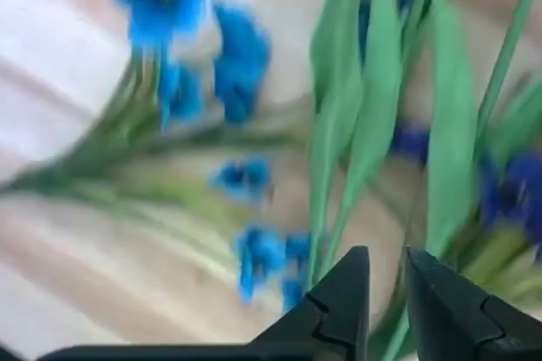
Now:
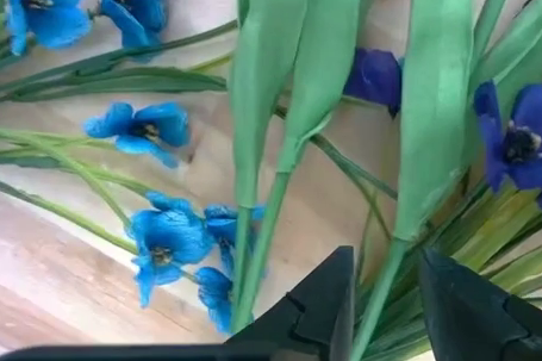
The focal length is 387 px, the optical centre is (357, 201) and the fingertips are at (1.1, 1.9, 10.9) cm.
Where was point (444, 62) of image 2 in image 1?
[457, 136]
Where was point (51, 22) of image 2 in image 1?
[181, 105]
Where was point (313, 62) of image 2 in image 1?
[366, 134]
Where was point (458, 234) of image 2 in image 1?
[473, 254]
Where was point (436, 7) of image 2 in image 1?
[450, 102]
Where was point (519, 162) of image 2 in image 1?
[514, 206]
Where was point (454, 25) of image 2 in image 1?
[463, 112]
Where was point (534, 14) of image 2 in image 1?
[524, 100]
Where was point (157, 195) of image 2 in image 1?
[253, 225]
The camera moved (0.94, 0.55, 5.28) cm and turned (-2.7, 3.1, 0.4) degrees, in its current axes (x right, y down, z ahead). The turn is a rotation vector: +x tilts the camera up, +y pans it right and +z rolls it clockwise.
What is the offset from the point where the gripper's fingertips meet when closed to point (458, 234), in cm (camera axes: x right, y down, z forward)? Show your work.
In image 1: (473, 254)
Lens distortion: small, but the point shifts too little to triangulate reliably
Depth ~ 12.6 cm
Right of the camera = (x - centre x) * depth / focal length = (458 - 357) * 12.6 / 387 = 3.3 cm
Down from the camera = (y - centre y) * depth / focal length = (234 - 201) * 12.6 / 387 = 1.1 cm
From the fingertips = (right, down, depth) - fingertips = (3.3, 1.1, 12.6) - (1.1, 1.9, 10.9) = (2.2, -0.8, 1.7) cm
Between the fingers? no
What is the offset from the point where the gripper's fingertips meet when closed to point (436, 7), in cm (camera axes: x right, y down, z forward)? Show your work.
In image 1: (450, 102)
Lens distortion: small
Corrected for the turn = (450, 102) rotated by (2.7, -3.1, -0.4) degrees = (428, 83)
Disparity in y = 83 - 7 = 76 px
Pixels from centre = 83 - 201 = -118 px
Depth = (focal length * move down - pixels from centre * move ahead) / disparity = (387 * 0.55 - (-118) * 5.28) / 76 = (212.85 - (-623.04)) / 76 = 835.89 / 76 = 11.0 cm
Right of the camera = (x - centre x) * depth / focal length = (436 - 357) * 11.0 / 387 = 2.2 cm
Down from the camera = (y - centre y) * depth / focal length = (7 - 201) * 11.0 / 387 = -5.5 cm
From the fingertips = (right, down, depth) - fingertips = (2.2, -5.5, 11.0) - (1.1, 1.9, 10.9) = (1.1, -7.4, 0.1) cm
Between the fingers? no
